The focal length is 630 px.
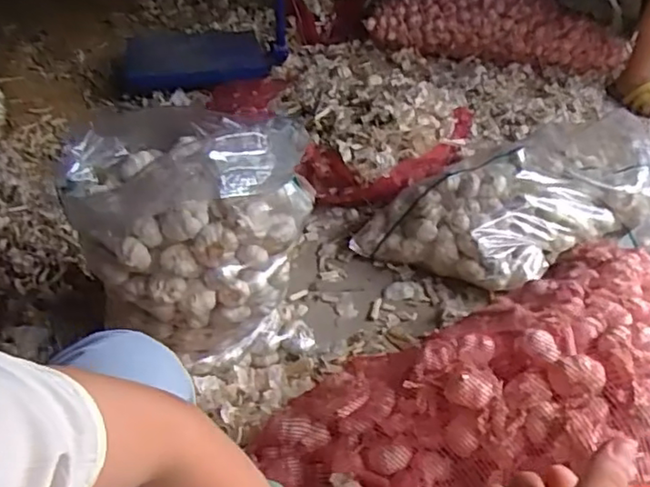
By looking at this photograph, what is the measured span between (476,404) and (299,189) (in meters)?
0.355

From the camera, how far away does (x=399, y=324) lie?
1117mm

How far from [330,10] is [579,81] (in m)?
0.798

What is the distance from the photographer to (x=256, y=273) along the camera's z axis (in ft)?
2.693

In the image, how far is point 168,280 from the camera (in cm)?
77.5

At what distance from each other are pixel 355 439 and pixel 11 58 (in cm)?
159.8

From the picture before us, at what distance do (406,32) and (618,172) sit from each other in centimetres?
87.3

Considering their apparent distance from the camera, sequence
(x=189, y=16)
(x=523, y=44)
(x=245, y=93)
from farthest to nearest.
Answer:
(x=189, y=16) → (x=523, y=44) → (x=245, y=93)

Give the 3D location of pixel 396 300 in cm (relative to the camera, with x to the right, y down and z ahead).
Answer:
(13.2, 10.4, 115.5)

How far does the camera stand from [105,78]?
1753mm

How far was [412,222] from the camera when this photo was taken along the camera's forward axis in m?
1.176

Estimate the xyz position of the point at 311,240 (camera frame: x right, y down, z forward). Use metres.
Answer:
(-0.028, -0.006, 1.283)

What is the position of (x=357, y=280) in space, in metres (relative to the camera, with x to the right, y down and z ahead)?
(0.063, 0.070, 1.201)

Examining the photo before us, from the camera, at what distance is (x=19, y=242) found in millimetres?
1177

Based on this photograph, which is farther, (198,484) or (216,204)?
(216,204)

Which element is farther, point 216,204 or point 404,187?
point 404,187

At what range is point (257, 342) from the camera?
3.292ft

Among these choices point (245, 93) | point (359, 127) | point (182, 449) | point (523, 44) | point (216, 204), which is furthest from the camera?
point (523, 44)

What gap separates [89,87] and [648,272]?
1.469 m

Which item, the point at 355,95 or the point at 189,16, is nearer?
the point at 355,95

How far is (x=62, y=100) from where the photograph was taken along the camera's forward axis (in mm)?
1643

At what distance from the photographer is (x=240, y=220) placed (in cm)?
75.1

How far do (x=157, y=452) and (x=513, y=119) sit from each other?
1.441 metres
